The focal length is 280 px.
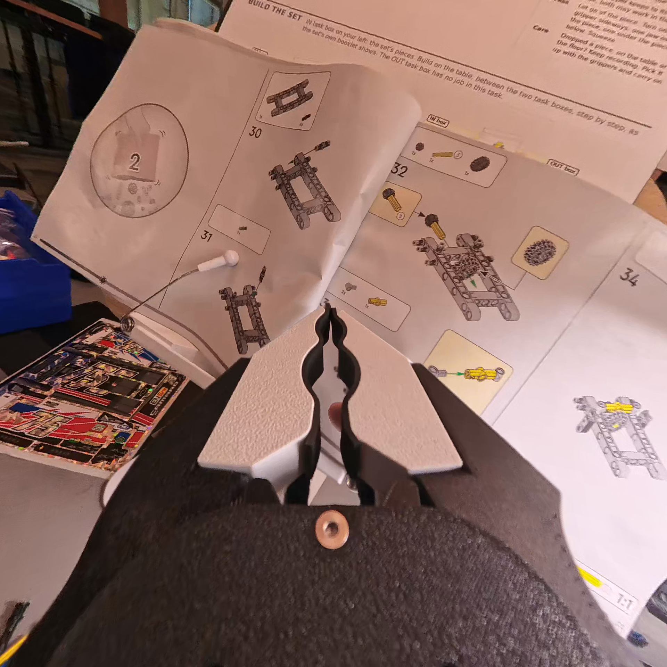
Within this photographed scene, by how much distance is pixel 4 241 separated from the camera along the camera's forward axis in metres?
0.35

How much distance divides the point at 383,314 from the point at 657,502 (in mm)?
182

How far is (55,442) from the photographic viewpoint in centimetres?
27.2

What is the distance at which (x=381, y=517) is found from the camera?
0.05 m

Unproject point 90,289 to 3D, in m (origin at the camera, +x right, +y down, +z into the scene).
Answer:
(-0.393, -0.071, 0.453)

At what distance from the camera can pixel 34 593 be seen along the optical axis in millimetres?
197

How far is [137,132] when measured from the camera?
8.23 inches

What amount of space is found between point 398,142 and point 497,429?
0.549ft

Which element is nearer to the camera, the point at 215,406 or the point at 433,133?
the point at 215,406

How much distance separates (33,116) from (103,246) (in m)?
4.60

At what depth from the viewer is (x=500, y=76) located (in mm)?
160

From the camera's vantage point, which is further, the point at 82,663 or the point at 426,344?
the point at 426,344

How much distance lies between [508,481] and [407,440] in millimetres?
22

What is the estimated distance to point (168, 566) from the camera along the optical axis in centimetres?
4.5

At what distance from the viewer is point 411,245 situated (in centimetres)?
15.9

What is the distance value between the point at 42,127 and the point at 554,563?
435.6 centimetres

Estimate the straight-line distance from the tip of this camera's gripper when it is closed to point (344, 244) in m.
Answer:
0.04

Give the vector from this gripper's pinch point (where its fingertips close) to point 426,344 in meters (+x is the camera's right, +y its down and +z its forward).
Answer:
(0.051, 0.020, 0.001)

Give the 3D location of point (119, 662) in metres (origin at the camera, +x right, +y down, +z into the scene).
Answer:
(-0.028, 0.043, 0.037)

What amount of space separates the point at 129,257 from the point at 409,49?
0.763ft

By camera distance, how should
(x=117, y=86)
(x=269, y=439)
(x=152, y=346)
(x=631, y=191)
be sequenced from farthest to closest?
1. (x=117, y=86)
2. (x=152, y=346)
3. (x=631, y=191)
4. (x=269, y=439)

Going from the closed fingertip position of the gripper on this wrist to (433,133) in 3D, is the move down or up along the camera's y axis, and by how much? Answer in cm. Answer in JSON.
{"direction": "up", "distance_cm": 10.0}

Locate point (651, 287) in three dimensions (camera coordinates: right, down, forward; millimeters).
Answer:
(160, -23, 140)

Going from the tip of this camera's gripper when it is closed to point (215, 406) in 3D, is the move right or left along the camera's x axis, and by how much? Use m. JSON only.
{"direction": "left", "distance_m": 0.033}

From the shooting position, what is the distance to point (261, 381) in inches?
3.41

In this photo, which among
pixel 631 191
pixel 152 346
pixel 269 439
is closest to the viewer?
pixel 269 439

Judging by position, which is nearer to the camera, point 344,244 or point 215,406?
point 215,406
